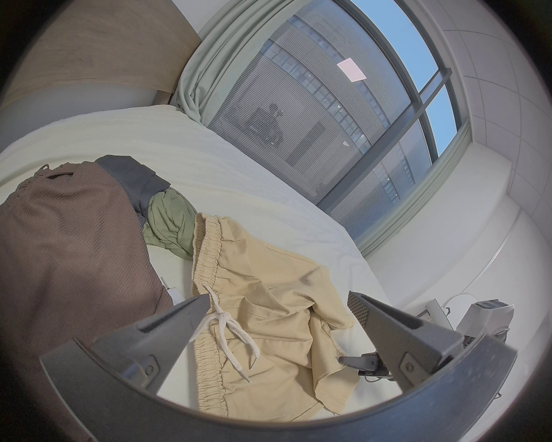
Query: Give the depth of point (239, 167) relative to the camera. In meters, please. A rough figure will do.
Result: 0.70 m
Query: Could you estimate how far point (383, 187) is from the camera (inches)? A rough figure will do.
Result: 56 in
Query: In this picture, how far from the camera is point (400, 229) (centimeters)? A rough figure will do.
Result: 162 cm
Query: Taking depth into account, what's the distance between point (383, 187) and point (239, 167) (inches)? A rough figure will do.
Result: 62 in
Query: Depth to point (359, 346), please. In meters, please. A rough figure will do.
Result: 0.31 m
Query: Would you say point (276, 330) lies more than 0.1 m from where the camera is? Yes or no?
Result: yes
